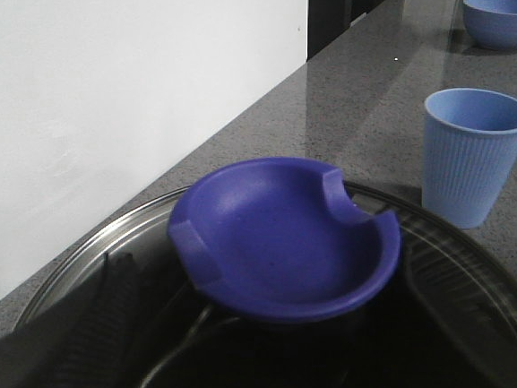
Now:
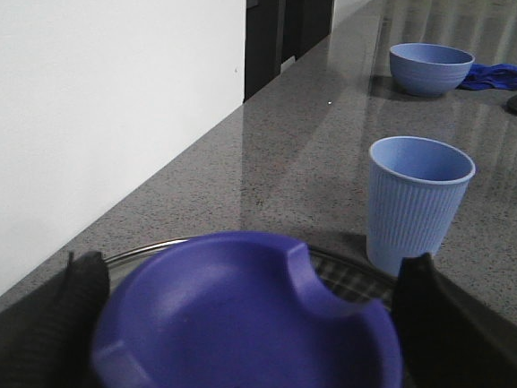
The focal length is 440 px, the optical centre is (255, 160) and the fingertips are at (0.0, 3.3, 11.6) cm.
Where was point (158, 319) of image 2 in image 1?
[218, 215]
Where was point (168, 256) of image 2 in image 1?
[228, 172]
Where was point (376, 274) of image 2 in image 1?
[413, 209]
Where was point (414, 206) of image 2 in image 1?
[467, 156]
